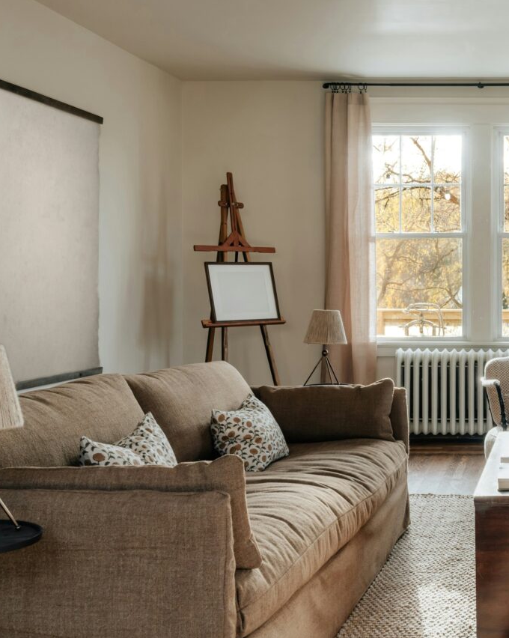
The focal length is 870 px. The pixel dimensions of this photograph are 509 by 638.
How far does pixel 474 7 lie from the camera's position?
15.6 feet

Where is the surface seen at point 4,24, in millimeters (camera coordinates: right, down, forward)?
(-1256, -1482, 4380)

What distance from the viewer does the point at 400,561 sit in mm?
3708

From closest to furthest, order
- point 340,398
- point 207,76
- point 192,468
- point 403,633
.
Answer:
point 192,468
point 403,633
point 340,398
point 207,76

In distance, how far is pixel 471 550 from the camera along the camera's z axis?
3.85 metres

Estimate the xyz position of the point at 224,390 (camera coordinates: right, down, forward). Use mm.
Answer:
(-139, 329, 3992)

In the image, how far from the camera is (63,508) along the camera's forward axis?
2057 millimetres

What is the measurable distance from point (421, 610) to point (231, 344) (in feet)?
12.3

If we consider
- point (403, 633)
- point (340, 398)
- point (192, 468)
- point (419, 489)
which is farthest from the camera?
point (419, 489)

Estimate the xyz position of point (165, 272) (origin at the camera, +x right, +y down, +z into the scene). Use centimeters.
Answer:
(-66, -34, 645)

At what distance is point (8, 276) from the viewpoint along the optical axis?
4.44m

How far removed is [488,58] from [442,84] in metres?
0.67

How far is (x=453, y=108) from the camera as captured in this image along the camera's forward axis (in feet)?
21.7

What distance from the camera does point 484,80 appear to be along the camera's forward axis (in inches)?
258

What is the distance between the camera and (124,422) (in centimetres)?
306

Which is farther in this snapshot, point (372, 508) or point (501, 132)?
point (501, 132)

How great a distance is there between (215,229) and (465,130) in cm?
206

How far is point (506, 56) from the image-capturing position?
19.2 feet

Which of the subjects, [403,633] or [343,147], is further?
[343,147]

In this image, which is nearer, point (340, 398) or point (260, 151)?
point (340, 398)

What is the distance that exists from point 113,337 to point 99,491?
11.9 ft

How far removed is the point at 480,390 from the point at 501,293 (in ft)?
2.58

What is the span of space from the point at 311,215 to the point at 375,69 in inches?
45.8
